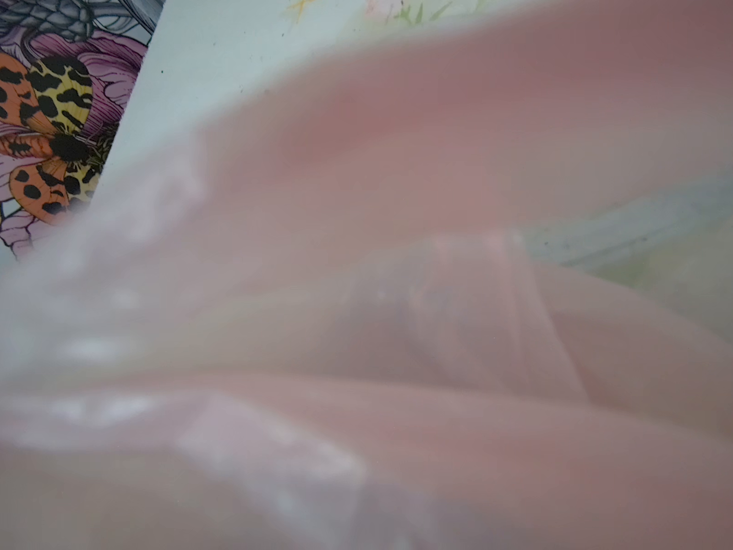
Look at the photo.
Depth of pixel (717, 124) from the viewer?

9.3 cm

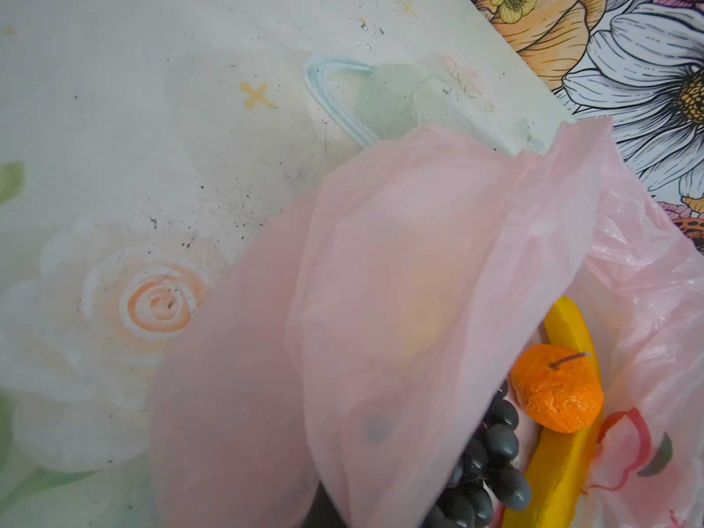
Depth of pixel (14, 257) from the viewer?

12.5 cm

